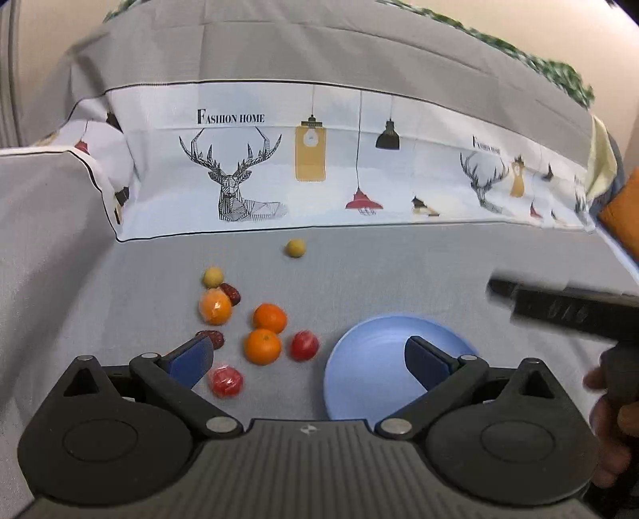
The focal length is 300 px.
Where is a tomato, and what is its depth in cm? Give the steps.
Position in the image: (304, 345)
Edges: (292, 340), (316, 352)
Span in pixels = √((316 - 292)² + (352 - 340)²) = 27 px
True span ≈ 2.9 cm
Distance = focal length · true span / span in pixels = 300 · 2.9 / 27 = 32.2 cm
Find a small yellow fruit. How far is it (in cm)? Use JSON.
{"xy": [214, 276], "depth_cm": 36.4}
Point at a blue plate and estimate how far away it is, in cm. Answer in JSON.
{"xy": [369, 383], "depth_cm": 29.7}
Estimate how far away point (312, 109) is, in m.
0.519
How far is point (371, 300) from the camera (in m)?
0.396
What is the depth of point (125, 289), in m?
0.347
